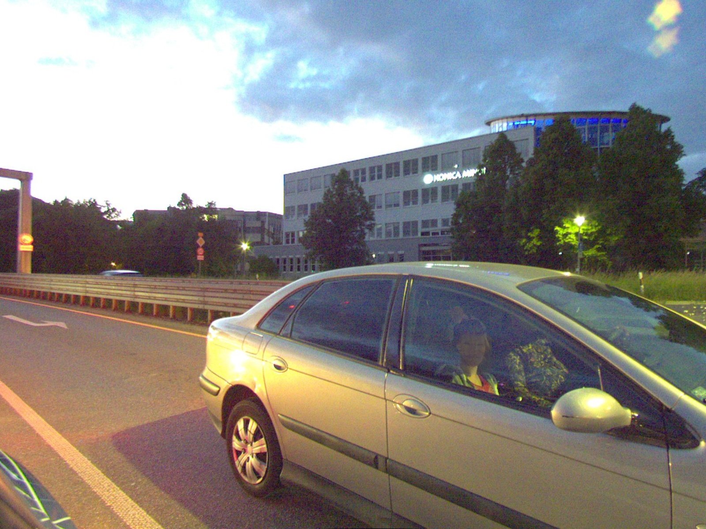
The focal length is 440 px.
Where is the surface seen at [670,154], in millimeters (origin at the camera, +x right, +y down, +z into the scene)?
(20788, -7035, 27709)

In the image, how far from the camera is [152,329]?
10948 mm

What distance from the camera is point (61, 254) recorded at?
172 ft

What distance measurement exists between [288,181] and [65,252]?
96.0 ft

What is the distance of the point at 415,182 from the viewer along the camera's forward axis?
52151 mm

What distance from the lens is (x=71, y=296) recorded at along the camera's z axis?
19.3m

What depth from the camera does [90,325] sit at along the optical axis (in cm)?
1158

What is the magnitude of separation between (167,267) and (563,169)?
5471cm

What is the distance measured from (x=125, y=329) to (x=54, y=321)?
10.9ft

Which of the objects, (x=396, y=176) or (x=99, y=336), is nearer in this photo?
(x=99, y=336)

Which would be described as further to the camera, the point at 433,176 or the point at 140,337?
the point at 433,176

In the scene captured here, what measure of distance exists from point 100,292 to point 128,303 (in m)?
1.56

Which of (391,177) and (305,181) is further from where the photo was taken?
(305,181)

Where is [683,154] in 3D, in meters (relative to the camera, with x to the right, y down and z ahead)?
(22.04, -7.15, 28.21)

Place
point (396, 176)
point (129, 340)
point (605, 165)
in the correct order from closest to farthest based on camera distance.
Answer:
point (129, 340), point (605, 165), point (396, 176)

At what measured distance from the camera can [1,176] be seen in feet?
82.9

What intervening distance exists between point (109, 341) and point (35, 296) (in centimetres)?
1568

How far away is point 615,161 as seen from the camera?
2896 centimetres

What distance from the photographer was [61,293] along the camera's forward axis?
59.7 feet

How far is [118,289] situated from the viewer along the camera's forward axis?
1464cm

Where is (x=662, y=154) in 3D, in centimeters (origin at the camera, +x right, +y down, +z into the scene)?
(2004, -690, 2743)

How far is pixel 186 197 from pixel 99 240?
15643 mm

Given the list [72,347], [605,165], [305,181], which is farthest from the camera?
[305,181]
